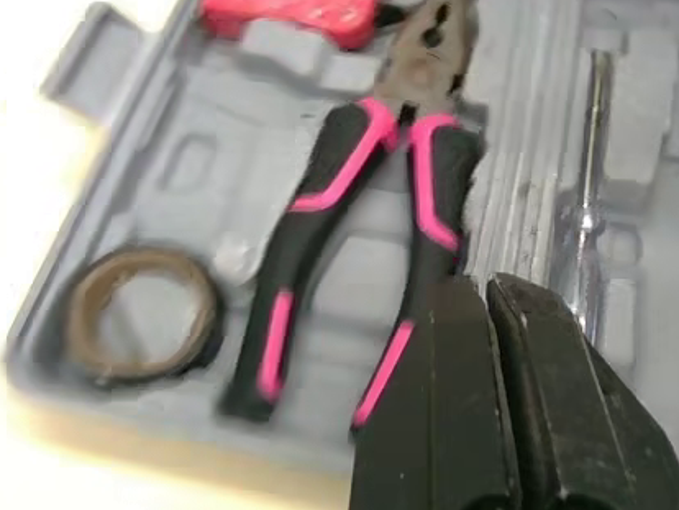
Measured across, the dark tape roll comes to four centimetres.
Along the camera's viewing axis, the dark tape roll is eighteen centimetres out.
The actual distance between the dark tape roll at column 122, row 264 and the tool case at column 628, row 230 is close to fourteen centimetres.
In camera coordinates, the tool case has a depth of nineteen centimetres.
